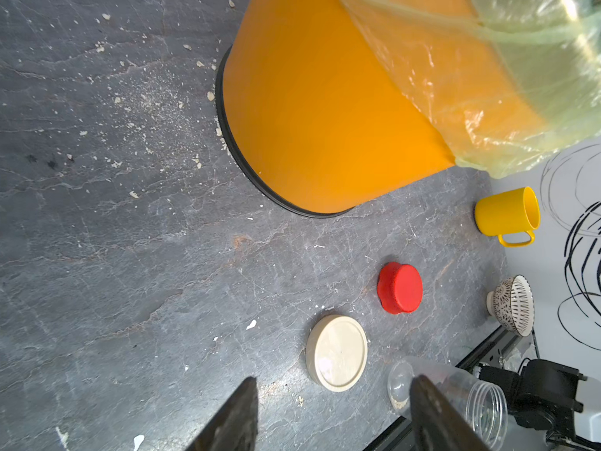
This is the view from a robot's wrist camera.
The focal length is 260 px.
[request] Should the hand be moved left or right to match up with the red cap? Return JSON.
[reply] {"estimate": "right"}
[request] Estimate the camera's range to the beige lid. I need it in cm. Return JSON.
[reply] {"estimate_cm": 30.9}
[request] Is the gripper going to be short of the red cap even after moving 60 cm in the direction it points? Return JSON.
[reply] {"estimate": false}
[request] Tell me the sideways distance I'd have to cover to line up with the beige lid. I need it in cm. Return JSON. Use signs: + is left.
[reply] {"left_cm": -0.4}
